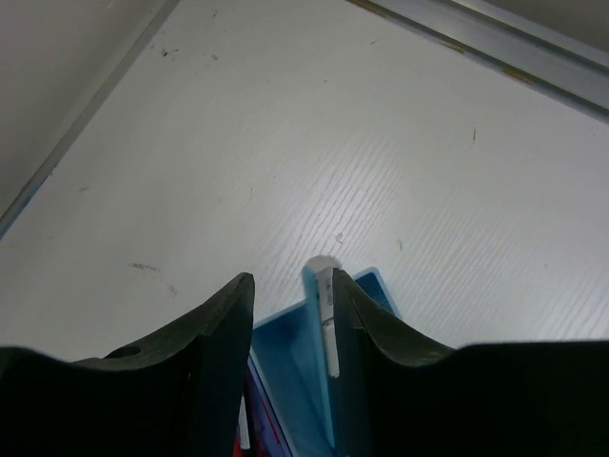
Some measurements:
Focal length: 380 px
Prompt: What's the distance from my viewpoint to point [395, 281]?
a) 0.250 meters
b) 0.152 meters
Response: a) 0.250 meters

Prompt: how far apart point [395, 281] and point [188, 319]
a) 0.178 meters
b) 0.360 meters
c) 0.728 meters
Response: a) 0.178 meters

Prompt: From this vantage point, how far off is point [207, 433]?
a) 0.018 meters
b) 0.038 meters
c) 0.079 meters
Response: c) 0.079 meters

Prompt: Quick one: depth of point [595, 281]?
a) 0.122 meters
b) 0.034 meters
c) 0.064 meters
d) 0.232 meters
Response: d) 0.232 meters

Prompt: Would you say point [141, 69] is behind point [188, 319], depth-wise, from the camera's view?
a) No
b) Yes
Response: b) Yes

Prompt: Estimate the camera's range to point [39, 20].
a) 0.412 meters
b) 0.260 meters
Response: b) 0.260 meters

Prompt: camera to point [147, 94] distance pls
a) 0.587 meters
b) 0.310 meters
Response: b) 0.310 meters

